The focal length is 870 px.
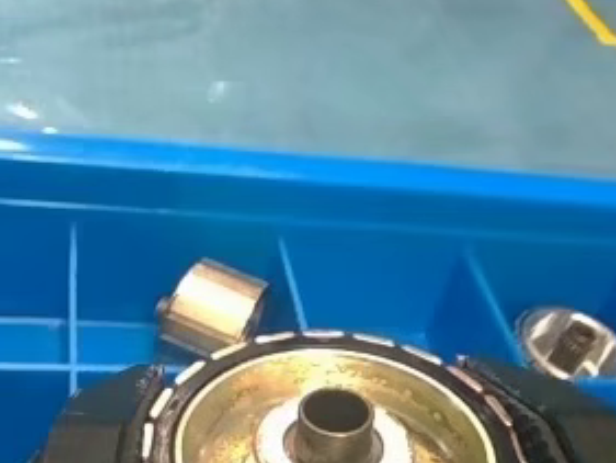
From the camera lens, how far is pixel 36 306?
0.230 meters

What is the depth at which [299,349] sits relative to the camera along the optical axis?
0.090 meters

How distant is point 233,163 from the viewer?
0.222 m

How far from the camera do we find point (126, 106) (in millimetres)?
358

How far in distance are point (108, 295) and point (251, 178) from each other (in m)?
0.051

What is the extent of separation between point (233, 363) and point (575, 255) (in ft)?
0.635

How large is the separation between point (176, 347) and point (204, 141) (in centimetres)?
14.4

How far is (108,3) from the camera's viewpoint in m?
0.428

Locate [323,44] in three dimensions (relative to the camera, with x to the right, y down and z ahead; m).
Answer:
(0.006, -0.093, 0.448)

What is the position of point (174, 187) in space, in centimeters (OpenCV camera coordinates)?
(-3.4, -1.1, 21.7)

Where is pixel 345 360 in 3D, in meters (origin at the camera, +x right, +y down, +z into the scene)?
(0.004, 0.013, 0.090)

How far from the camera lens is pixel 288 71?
1.363ft

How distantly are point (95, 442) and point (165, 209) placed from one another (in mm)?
148

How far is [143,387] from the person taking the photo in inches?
3.40

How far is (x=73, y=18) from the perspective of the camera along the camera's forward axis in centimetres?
40.7

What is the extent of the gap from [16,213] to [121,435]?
147 mm

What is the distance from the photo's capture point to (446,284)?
0.841ft

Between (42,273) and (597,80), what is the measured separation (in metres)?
0.364
